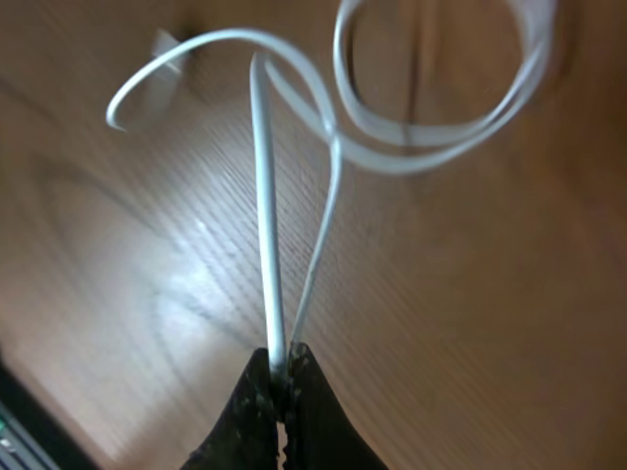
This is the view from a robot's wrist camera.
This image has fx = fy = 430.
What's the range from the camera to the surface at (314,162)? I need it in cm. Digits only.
24.9
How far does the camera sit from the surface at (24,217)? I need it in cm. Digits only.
29.3
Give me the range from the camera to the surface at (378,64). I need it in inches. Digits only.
9.1
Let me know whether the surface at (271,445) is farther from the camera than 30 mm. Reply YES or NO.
YES
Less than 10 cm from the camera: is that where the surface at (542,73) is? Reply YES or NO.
NO
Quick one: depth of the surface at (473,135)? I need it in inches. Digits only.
9.2
